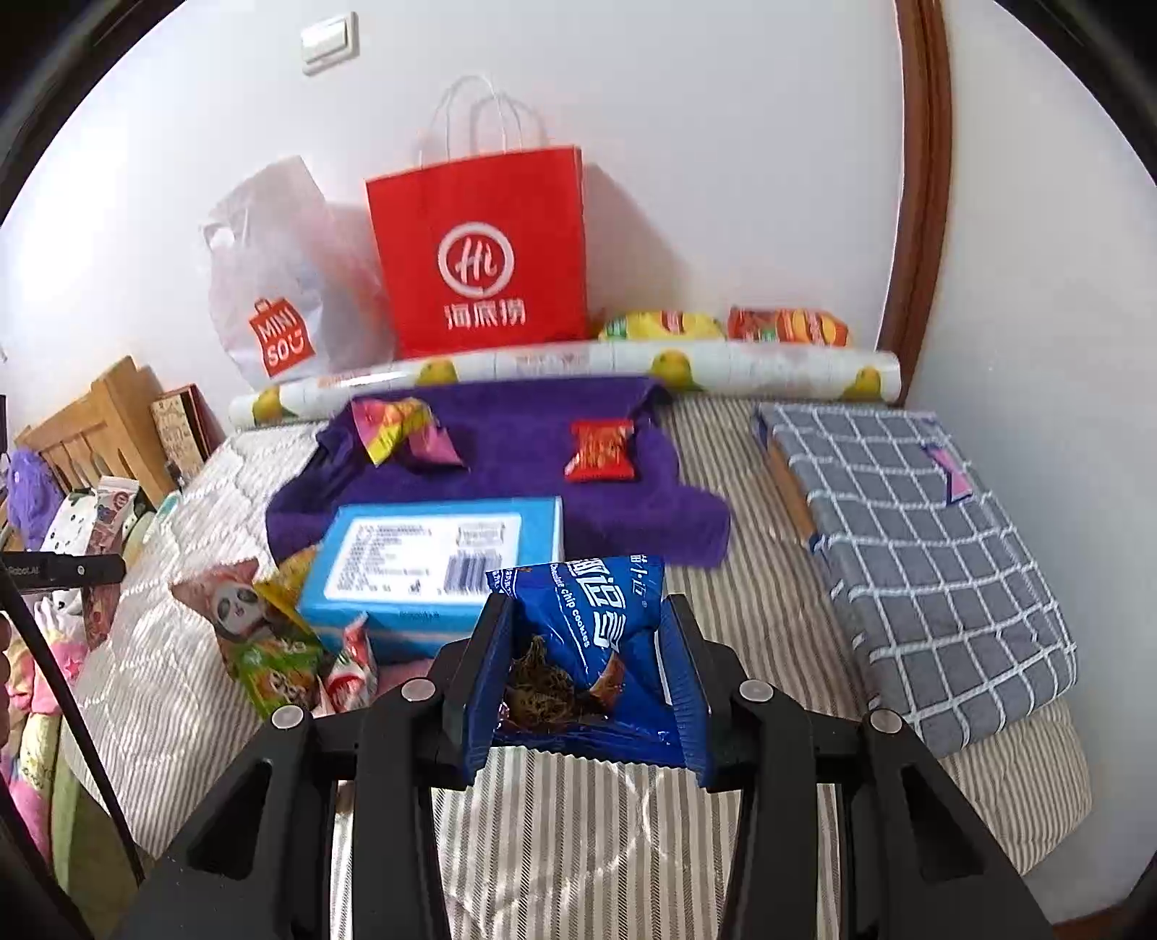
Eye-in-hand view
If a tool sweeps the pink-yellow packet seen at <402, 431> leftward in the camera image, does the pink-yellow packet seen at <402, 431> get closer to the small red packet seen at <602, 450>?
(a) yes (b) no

(b) no

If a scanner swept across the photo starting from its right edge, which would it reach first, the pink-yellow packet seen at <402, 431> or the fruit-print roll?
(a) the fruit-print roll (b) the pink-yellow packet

(a) the fruit-print roll

